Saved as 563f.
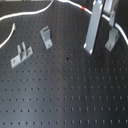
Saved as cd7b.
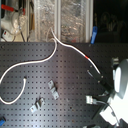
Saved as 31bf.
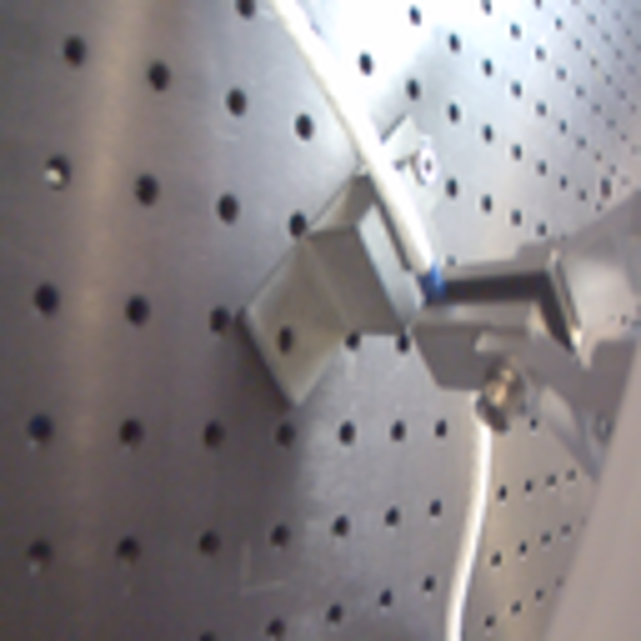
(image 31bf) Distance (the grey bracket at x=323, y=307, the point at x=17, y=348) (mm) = 90
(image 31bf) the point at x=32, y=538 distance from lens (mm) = 115
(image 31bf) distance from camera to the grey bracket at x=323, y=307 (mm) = 164
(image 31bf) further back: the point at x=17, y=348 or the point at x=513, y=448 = point at x=513, y=448
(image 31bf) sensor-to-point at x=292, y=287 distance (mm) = 157
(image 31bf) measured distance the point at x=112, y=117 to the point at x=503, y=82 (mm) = 180
